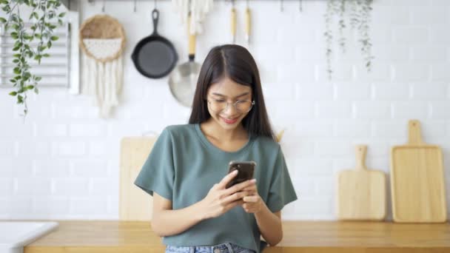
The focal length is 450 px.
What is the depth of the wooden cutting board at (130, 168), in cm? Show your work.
Endpoints: (138, 136), (134, 220)
True size: about 35.3 cm
Apparent size = sqrt((138 - 134)^2 + (220 - 136)^2) = 84 px
Distance from the camera = focal length * true size / apparent size = 450 * 35.3 / 84 = 189.1 cm
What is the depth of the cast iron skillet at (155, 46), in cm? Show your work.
Endpoints: (152, 11), (175, 65)
True size: about 24.9 cm
Apparent size = sqrt((175 - 152)^2 + (65 - 11)^2) = 59 px
Distance from the camera = focal length * true size / apparent size = 450 * 24.9 / 59 = 189.9 cm
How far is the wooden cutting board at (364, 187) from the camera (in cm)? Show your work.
Endpoints: (361, 144), (361, 220)
True size: about 31.9 cm
Apparent size = 220 - 144 = 76 px
Distance from the camera = focal length * true size / apparent size = 450 * 31.9 / 76 = 188.9 cm
